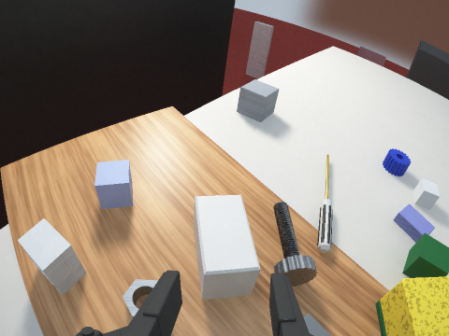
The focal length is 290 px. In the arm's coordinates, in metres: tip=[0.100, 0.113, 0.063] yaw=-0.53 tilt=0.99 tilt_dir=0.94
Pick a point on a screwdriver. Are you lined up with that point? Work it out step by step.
Screwdriver: pixel (325, 217)
Going straight down, the gripper lands at: (217, 322)
Error right in the image ≈ 0.084 m
Error up in the image ≈ 0.090 m
Image right, in the arm's axes = (cos(yaw), sin(yaw)) = (cos(-0.53), sin(-0.53)) = (0.863, -0.506)
Image up, in the arm's axes = (-sin(yaw), cos(yaw)) = (0.506, 0.863)
Move = error right · image right + error up · image up = 0.084 · (0.863, -0.506) + 0.090 · (0.506, 0.863) = (0.118, 0.035) m
Goal = tip + move = (0.100, 0.113) + (0.118, 0.035) = (0.218, 0.148) m
Length of the move = √(0.118² + 0.035²) = 0.123 m
Lined up (within 0.02 m)? 0.123 ≥ 0.02, so no
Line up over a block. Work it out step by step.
Block: pixel (224, 247)
Going straight down, the gripper lands at: (217, 322)
Error right in the image ≈ -0.001 m
Error up in the image ≈ 0.033 m
Image right, in the arm's axes = (cos(yaw), sin(yaw)) = (cos(-0.53), sin(-0.53)) = (0.863, -0.506)
Image up, in the arm's axes = (-sin(yaw), cos(yaw)) = (0.506, 0.863)
Move = error right · image right + error up · image up = -0.001 · (0.863, -0.506) + 0.033 · (0.506, 0.863) = (0.016, 0.029) m
Goal = tip + move = (0.100, 0.113) + (0.016, 0.029) = (0.116, 0.142) m
Length of the move = √(0.016² + 0.029²) = 0.033 m
Lined up before the move (within 0.02 m)? 0.033 ≥ 0.02, so no
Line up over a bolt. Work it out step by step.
Bolt: pixel (295, 264)
Going straight down, the gripper lands at: (217, 322)
Error right in the image ≈ 0.046 m
Error up in the image ≈ 0.033 m
Image right, in the arm's axes = (cos(yaw), sin(yaw)) = (cos(-0.53), sin(-0.53)) = (0.863, -0.506)
Image up, in the arm's axes = (-sin(yaw), cos(yaw)) = (0.506, 0.863)
Move = error right · image right + error up · image up = 0.046 · (0.863, -0.506) + 0.033 · (0.506, 0.863) = (0.056, 0.005) m
Goal = tip + move = (0.100, 0.113) + (0.056, 0.005) = (0.156, 0.118) m
Length of the move = √(0.056² + 0.005²) = 0.056 m
Lined up before the move (within 0.02 m)? 0.056 ≥ 0.02, so no
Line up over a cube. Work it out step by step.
Cube: pixel (114, 184)
Going straight down, the gripper lands at: (217, 322)
Error right in the image ≈ -0.088 m
Error up in the image ≈ 0.085 m
Image right, in the arm's axes = (cos(yaw), sin(yaw)) = (cos(-0.53), sin(-0.53)) = (0.863, -0.506)
Image up, in the arm's axes = (-sin(yaw), cos(yaw)) = (0.506, 0.863)
Move = error right · image right + error up · image up = -0.088 · (0.863, -0.506) + 0.085 · (0.506, 0.863) = (-0.033, 0.118) m
Goal = tip + move = (0.100, 0.113) + (-0.033, 0.118) = (0.067, 0.231) m
Length of the move = √((-0.033)² + 0.118²) = 0.123 m
Lined up before the move (within 0.02 m)? 0.123 ≥ 0.02, so no
